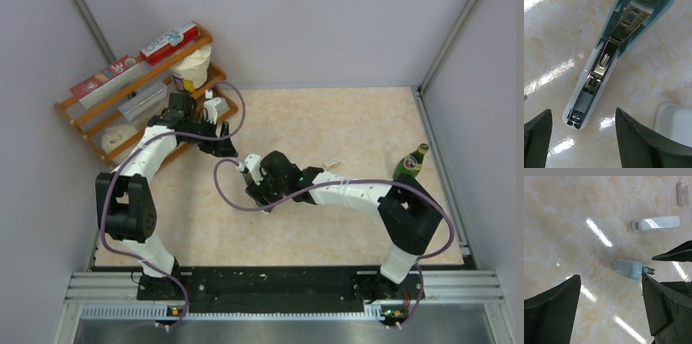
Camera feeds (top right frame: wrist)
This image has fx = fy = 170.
how far in front of the tool tip is the stapler seen at 621,31, along the approach 4 centimeters
Where does the stapler seen at 621,31 sit, left or right, with respect to the gripper? right
